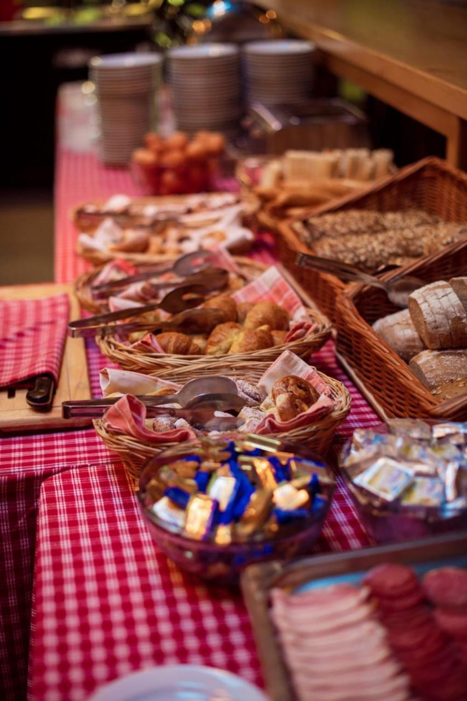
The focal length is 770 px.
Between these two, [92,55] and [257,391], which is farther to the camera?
[92,55]

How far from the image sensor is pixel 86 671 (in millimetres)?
792

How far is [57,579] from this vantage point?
92cm

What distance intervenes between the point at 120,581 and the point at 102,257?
1089 millimetres

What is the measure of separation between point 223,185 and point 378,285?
140 cm

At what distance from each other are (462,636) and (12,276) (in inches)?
156

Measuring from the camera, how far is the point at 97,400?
1.10 metres

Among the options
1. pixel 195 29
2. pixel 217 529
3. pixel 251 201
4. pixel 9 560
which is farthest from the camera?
pixel 195 29

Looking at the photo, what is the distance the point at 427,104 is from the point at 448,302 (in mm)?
952

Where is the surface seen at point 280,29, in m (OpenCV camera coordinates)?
(0.21, -1.45, 3.50)

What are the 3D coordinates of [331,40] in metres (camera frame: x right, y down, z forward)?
(0.35, -1.11, 2.77)

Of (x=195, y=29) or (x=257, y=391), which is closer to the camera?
(x=257, y=391)

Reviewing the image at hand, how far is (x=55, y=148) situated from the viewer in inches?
252

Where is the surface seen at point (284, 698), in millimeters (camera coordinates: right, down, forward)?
(43, 292, 649)

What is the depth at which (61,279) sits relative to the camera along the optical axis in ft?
6.39

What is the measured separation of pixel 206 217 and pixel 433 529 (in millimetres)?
1409

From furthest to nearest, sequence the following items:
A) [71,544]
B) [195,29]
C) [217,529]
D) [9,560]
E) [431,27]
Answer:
[195,29]
[431,27]
[9,560]
[71,544]
[217,529]

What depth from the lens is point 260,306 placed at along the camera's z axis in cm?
140

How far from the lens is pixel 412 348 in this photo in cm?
128

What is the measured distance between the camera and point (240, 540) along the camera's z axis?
814 mm

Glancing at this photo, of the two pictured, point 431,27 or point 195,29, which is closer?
point 431,27

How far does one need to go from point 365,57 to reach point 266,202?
590mm

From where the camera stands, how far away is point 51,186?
5707mm
